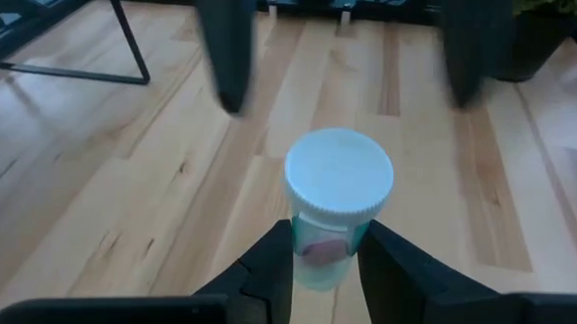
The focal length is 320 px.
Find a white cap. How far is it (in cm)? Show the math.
Pixel: (340, 169)
Edges: (285, 176), (393, 176)
Size in the image = 393 - 285 = 108 px
Actual size ≈ 2.6 cm
Depth = focal length × actual size / size in the image = 320 × 2.6 / 108 = 7.7 cm
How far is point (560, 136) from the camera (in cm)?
30.9
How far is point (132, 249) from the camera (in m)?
0.23
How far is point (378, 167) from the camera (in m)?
0.08
